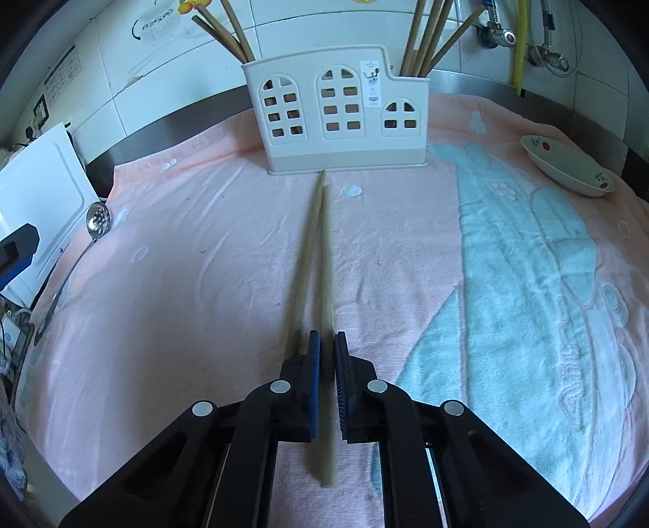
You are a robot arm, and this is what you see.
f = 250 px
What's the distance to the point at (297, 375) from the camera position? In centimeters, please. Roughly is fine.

8 cm

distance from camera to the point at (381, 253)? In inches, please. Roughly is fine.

7 in

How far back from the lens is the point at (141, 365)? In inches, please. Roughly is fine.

5 in

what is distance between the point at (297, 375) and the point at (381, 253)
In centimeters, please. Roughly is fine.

11 cm

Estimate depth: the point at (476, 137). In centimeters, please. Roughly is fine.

31 cm

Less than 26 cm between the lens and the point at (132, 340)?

Yes

